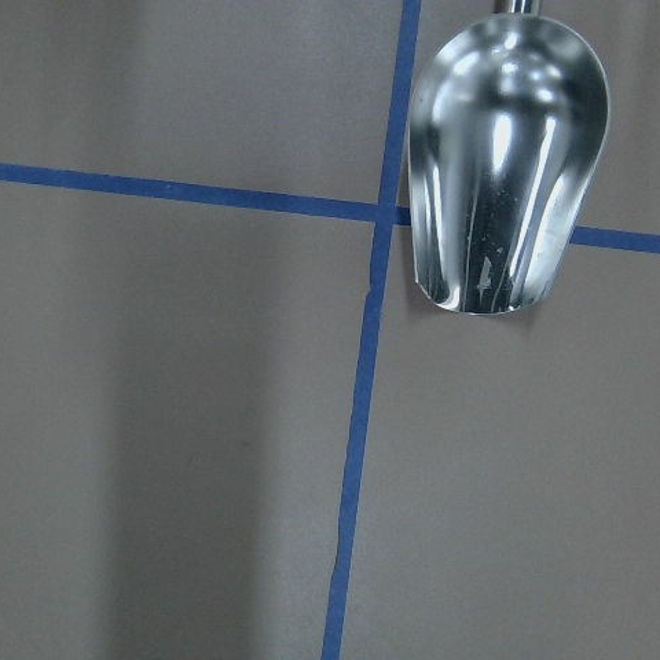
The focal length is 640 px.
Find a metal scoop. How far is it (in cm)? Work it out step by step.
Position in the image: (505, 165)
Edge pixels: (407, 158), (598, 158)
Size in the image = 598 - 407 = 191 px
Real size ≈ 9.4 cm
Distance from the camera = focal length · real size / size in the image = 640 · 9.4 / 191 = 31.5 cm
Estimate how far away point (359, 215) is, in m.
0.357
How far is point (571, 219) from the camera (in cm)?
32.3
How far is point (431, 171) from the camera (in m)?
0.326
